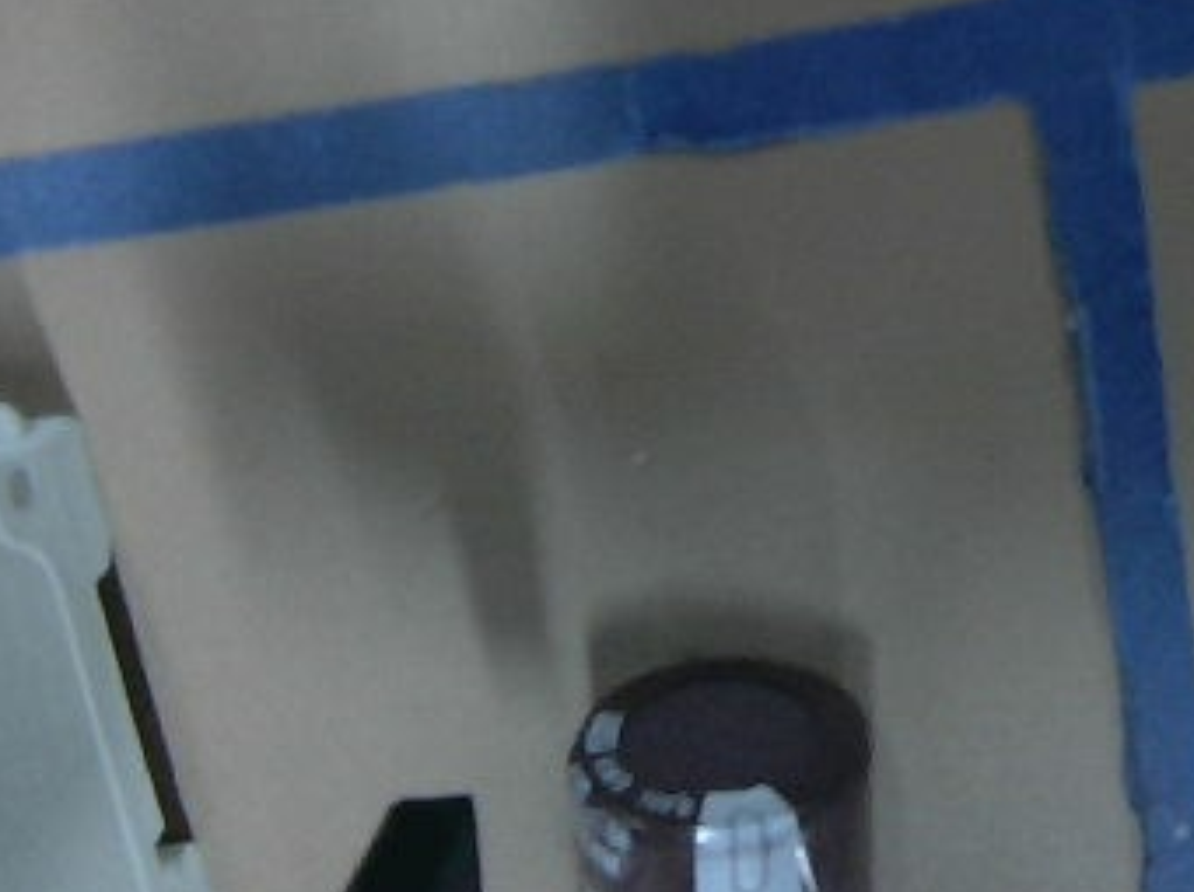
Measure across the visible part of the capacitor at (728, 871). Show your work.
Physical span ≈ 2.8 cm
Endpoints: (579, 871), (866, 871)
Span in the image = 866 − 579 = 287 px
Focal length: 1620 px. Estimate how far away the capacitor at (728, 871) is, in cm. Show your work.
Distance = focal length × physical span ÷ span in the image = 1620 × 2.8 ÷ 287 = 15.8 cm
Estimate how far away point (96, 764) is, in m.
0.17
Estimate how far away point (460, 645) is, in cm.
17.8
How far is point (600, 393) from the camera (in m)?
0.17
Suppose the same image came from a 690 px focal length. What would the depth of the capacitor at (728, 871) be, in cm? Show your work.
Distance = focal length × physical span ÷ span in the image = 690 × 2.8 ÷ 287 = 6.7 cm
